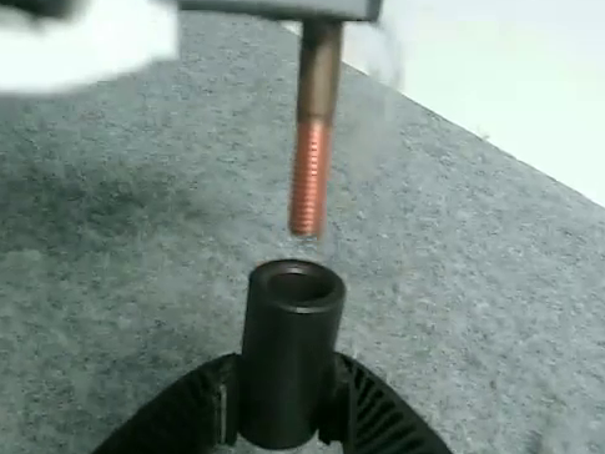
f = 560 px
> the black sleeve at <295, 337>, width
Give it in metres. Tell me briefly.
The black sleeve at <295, 337> has a width of 0.019 metres.
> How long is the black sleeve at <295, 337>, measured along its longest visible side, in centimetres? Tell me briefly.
The estimate for the length of the black sleeve at <295, 337> is 4.0 centimetres.
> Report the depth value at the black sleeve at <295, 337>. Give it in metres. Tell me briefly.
The camera sees the black sleeve at <295, 337> at a depth of 0.108 metres.
